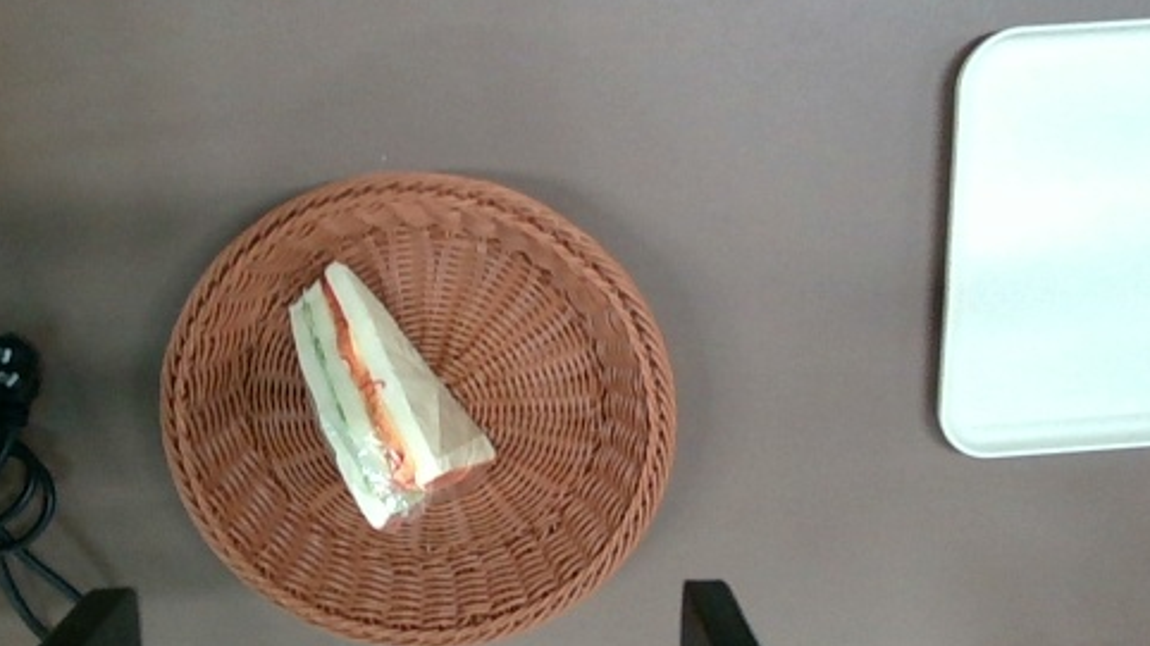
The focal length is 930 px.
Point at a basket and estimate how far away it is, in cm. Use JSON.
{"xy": [585, 489], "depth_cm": 57.6}
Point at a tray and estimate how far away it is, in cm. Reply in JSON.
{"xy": [1122, 239], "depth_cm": 55.6}
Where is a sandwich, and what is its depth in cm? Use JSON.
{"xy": [378, 396], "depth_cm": 47.9}
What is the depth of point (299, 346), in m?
0.523
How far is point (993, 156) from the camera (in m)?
0.541
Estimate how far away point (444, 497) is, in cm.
58.4
